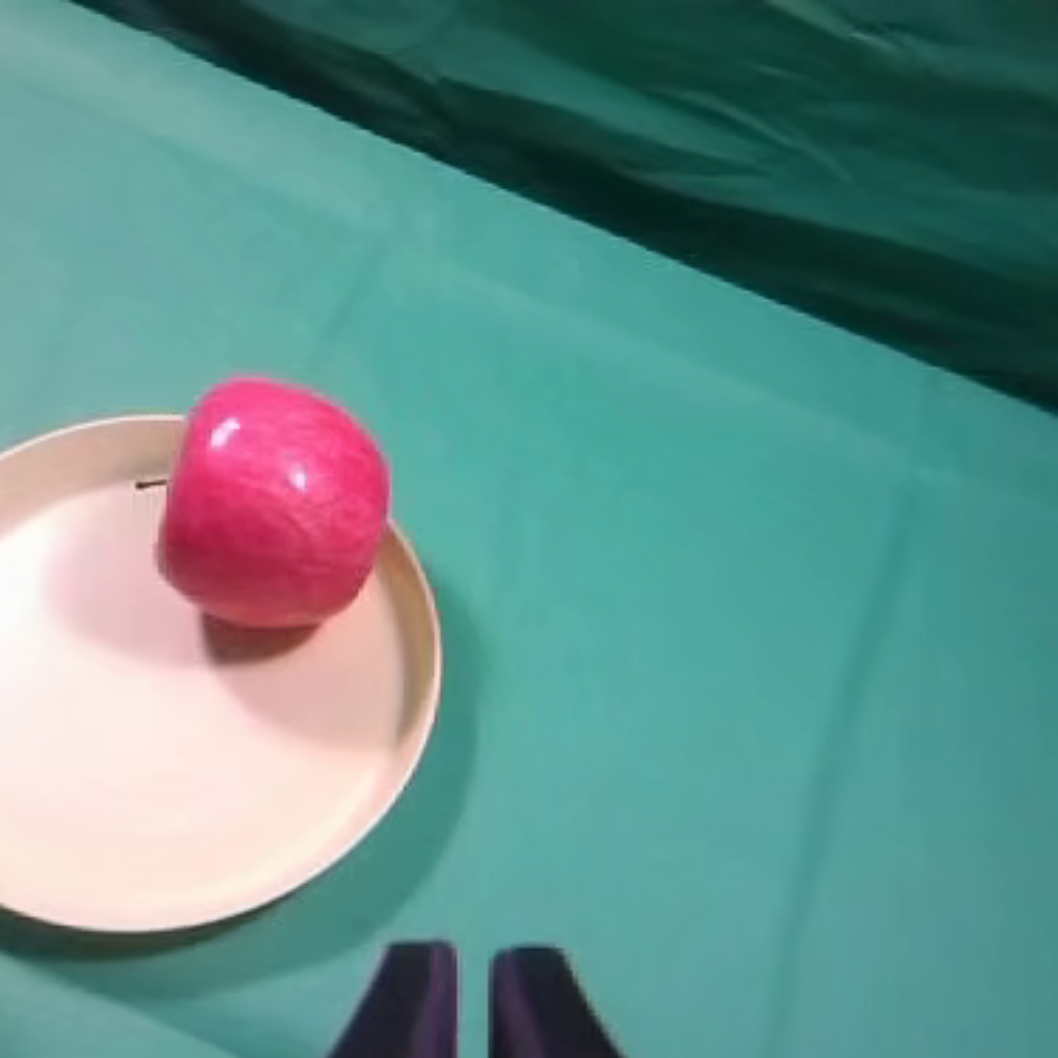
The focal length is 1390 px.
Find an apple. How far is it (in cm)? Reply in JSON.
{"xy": [275, 523], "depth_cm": 41.0}
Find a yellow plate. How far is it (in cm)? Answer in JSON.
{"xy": [117, 763], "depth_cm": 44.9}
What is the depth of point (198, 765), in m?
0.451
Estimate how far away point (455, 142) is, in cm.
60.8
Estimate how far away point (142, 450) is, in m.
0.492
